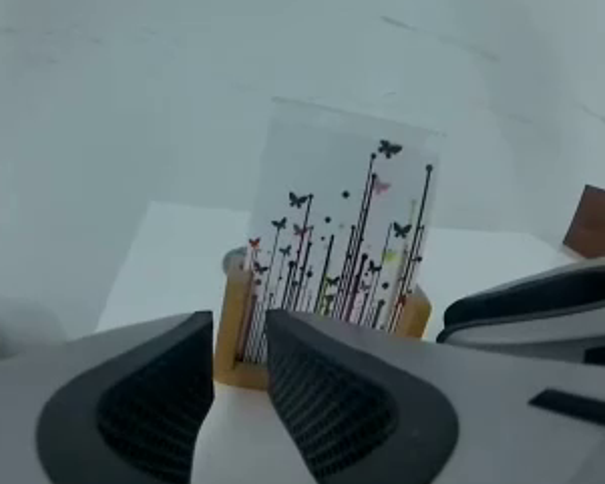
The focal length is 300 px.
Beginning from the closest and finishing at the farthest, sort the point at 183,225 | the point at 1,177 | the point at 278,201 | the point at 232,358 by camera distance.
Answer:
the point at 278,201 < the point at 232,358 < the point at 183,225 < the point at 1,177

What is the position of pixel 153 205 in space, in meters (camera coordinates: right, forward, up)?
(-0.157, 0.297, 0.034)

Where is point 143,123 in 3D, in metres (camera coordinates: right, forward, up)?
(-0.259, 0.424, 0.188)

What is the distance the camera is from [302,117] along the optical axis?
127 mm

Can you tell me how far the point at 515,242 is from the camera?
1.633ft

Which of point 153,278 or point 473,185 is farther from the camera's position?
point 473,185

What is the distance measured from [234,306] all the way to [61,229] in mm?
534

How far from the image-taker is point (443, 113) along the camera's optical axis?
1.873ft

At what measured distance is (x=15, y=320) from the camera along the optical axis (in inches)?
21.26

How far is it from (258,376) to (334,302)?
58 millimetres

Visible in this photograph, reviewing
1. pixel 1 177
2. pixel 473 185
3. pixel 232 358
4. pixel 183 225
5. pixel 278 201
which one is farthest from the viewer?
pixel 473 185

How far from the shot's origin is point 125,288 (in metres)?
0.190

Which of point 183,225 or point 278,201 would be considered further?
point 183,225

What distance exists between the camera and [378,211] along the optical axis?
0.477 ft

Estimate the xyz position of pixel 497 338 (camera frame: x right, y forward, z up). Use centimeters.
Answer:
(7.4, 11.3, -3.9)

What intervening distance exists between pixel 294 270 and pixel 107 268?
54.2 centimetres

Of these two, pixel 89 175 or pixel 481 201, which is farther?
pixel 481 201

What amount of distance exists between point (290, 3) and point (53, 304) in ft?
2.549

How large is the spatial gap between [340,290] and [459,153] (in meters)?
0.615

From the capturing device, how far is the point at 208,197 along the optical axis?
52.1cm

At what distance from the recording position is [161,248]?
0.795 ft

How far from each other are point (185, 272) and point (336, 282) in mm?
129

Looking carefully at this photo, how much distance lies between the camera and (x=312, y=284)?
0.151 metres
